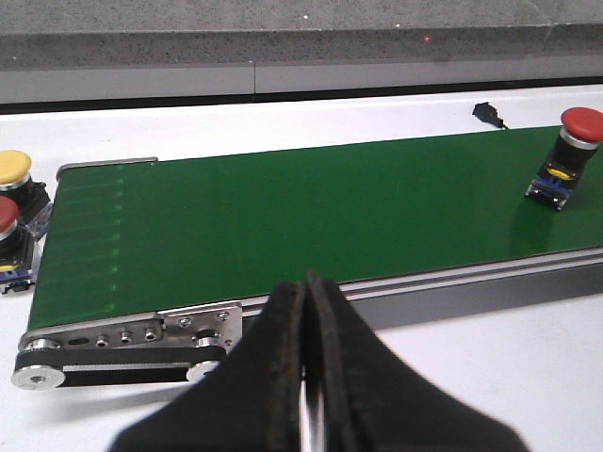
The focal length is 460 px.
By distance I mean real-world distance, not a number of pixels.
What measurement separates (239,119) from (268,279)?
11.76 inches

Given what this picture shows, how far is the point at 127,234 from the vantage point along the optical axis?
0.339 m

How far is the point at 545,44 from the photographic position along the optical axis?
2.043ft

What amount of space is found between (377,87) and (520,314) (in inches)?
13.78

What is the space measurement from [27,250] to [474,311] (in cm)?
36.5

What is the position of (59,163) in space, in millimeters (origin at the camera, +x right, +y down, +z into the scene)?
(-252, -45, 487)

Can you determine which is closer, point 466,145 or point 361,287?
point 361,287

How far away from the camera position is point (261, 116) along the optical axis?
1.888 ft

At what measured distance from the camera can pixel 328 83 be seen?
1.986ft

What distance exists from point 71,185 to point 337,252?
0.711ft

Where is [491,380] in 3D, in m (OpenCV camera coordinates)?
(0.142, 0.131, 0.353)

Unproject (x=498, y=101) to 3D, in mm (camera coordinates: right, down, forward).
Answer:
(266, -143, 635)

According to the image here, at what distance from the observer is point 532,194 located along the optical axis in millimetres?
392

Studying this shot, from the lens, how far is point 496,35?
0.595 meters

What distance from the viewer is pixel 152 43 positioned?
515mm

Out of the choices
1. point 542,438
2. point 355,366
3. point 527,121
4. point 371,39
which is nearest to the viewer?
point 355,366

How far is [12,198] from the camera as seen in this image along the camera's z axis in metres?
0.380

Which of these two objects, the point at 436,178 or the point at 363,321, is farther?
the point at 436,178

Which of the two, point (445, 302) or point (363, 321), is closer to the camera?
point (363, 321)

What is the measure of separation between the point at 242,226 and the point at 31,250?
17.3 centimetres

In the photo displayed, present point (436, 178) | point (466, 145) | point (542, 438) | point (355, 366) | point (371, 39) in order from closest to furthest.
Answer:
point (355, 366) → point (542, 438) → point (436, 178) → point (466, 145) → point (371, 39)

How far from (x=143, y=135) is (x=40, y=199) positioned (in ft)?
0.497

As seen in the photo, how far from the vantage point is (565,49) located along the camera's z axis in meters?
0.635
